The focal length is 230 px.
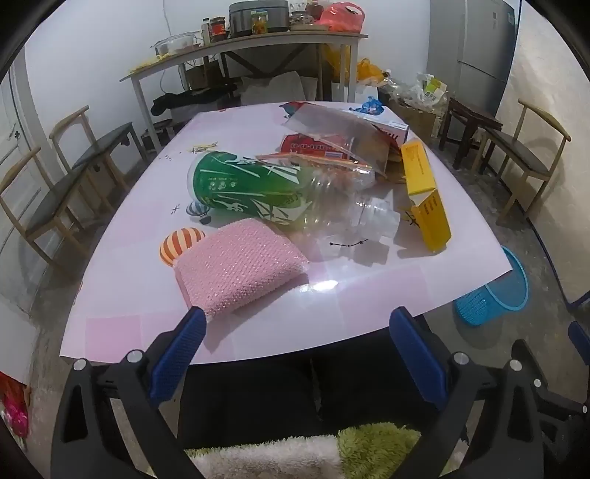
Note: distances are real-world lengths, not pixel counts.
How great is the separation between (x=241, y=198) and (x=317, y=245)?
3.59 inches

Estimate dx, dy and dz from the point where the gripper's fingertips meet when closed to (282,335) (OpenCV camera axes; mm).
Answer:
(-9, 36, 45)

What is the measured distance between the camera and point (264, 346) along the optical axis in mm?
169

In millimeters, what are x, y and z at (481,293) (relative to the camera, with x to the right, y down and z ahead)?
(643, 155, 572)

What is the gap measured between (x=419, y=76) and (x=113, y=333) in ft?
8.489

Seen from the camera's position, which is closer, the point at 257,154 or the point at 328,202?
the point at 328,202

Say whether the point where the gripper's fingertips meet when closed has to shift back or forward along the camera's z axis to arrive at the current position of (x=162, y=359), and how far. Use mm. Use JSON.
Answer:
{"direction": "back", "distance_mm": 66}

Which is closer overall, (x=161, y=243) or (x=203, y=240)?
(x=203, y=240)

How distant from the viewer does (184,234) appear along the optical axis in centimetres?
25.0

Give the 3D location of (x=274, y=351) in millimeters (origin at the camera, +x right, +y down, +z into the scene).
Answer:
(-16, 82, 167)

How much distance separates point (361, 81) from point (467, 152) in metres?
1.022

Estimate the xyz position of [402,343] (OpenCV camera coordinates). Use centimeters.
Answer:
(5.0, 4.4, 8.9)

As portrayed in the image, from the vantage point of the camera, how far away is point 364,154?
9.38 inches

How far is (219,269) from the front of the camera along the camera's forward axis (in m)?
0.180

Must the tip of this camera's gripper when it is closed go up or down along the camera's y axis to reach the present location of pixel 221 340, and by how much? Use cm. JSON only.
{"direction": "down", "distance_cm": 4.2}

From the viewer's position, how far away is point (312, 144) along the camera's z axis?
0.813 ft

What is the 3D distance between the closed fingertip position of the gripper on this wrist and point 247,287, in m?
0.056

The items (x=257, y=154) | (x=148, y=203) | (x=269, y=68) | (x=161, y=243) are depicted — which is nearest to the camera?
(x=161, y=243)

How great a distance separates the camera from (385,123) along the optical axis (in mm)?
349

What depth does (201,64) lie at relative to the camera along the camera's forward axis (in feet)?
4.083

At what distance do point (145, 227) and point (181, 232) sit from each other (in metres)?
0.071

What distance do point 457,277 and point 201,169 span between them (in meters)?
0.304

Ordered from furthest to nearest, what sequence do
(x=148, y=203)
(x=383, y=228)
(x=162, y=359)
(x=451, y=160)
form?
(x=451, y=160) → (x=148, y=203) → (x=383, y=228) → (x=162, y=359)

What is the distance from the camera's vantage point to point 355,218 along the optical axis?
7.63 inches

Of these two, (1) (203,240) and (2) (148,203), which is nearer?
(1) (203,240)

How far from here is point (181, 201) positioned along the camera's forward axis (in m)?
0.294

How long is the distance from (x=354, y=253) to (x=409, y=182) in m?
0.093
